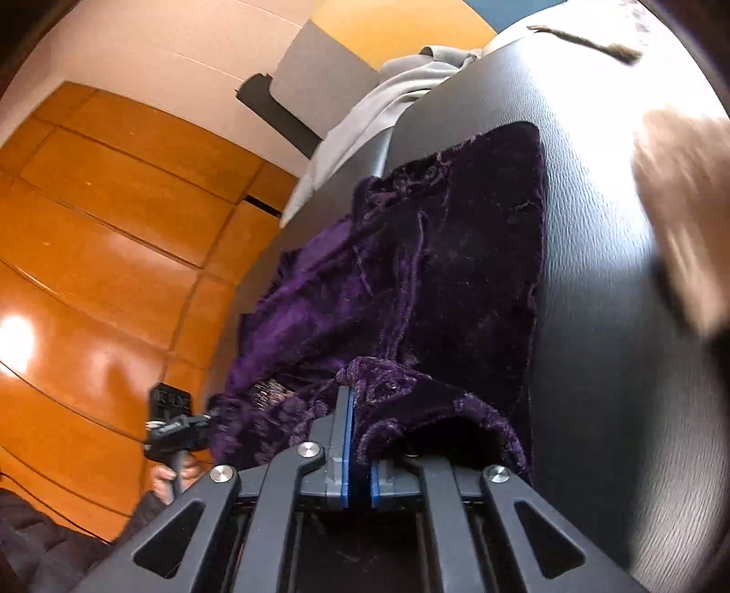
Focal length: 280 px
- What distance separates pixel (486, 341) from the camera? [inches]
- approx. 5.0 in
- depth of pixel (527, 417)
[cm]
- approx. 9.6 cm
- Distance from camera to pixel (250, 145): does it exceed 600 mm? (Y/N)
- Y
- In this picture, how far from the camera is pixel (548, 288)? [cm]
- approx. 10.9 cm
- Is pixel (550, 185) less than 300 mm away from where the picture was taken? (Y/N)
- Y
